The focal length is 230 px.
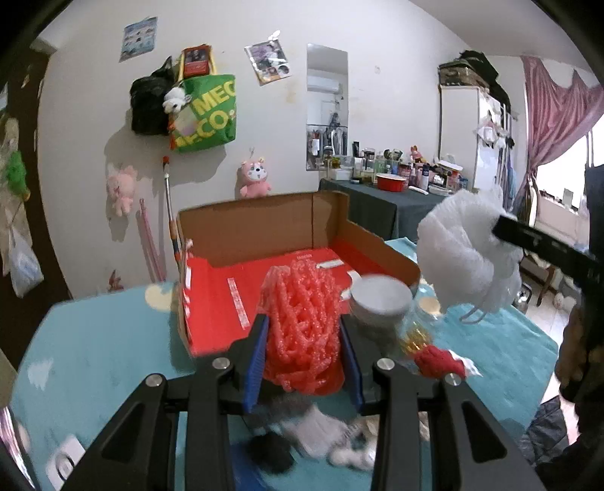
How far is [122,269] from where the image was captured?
109.9 centimetres

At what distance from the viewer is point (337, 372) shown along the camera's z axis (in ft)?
0.31

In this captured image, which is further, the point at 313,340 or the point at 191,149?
the point at 191,149

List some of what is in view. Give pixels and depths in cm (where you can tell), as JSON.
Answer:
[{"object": "red floor", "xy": [234, 298], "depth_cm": 37.6}, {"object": "metal lid", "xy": [379, 302], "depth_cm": 17.9}, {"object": "smaller jar", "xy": [429, 308], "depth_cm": 24.0}, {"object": "teal table", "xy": [94, 355]}, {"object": "orange-red mesh bath pouf", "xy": [304, 321]}]

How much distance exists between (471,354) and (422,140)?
189.2 centimetres

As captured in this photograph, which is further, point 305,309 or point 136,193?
point 136,193

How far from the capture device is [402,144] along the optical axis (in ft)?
4.92

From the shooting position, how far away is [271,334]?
10.0 centimetres

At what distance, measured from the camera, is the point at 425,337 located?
24.4 centimetres

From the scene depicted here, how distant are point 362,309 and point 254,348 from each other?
0.380ft

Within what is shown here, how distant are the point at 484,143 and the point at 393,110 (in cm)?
82.1

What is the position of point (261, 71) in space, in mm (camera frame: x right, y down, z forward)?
(-225, -1048, 942)

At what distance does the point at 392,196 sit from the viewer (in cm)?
100.2

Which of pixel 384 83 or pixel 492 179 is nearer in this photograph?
pixel 384 83

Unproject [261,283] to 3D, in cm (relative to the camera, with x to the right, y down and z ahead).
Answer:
(-7.6, 3.9, 41.8)

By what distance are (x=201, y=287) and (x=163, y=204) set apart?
986 millimetres

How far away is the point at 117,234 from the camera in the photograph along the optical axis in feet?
3.31

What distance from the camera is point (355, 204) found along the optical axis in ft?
3.60
